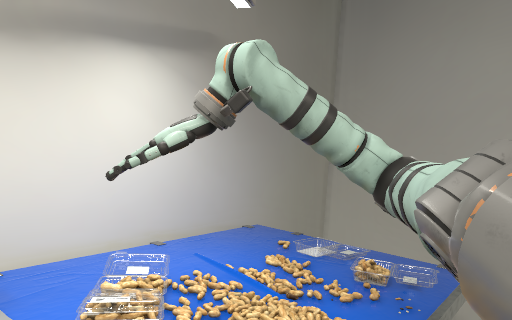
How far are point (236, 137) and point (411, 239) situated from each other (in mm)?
1272

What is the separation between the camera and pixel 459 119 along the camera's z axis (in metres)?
2.286

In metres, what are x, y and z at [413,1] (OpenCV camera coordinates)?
(0.955, -0.961, 2.450)

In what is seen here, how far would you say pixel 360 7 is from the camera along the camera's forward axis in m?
2.657

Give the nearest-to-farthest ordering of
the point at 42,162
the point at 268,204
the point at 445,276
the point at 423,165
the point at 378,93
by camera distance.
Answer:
1. the point at 423,165
2. the point at 42,162
3. the point at 445,276
4. the point at 268,204
5. the point at 378,93

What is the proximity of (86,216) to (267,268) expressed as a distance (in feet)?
2.126

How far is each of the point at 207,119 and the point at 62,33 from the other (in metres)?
0.984

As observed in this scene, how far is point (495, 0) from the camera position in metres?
2.186

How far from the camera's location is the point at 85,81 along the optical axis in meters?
1.354

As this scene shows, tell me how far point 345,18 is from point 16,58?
2.121 meters

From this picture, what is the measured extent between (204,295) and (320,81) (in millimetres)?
1852

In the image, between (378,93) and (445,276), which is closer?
(445,276)

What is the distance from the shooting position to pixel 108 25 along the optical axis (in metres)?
1.404

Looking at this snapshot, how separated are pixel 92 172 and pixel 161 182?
0.308 meters

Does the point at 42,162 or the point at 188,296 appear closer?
the point at 188,296

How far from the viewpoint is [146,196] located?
159.0cm

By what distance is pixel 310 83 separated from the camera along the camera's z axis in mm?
2505

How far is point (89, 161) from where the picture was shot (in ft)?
4.557

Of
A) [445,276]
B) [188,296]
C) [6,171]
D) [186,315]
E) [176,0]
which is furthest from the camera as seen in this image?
[176,0]

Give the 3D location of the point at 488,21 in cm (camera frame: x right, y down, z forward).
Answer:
(126.9, -75.6, 220.5)

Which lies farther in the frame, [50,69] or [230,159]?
[230,159]

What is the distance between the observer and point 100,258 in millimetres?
1327

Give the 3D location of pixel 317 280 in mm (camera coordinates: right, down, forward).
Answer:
(186, 365, 1225)
